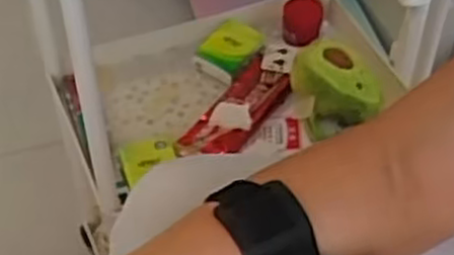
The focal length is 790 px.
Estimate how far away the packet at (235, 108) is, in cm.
72.8
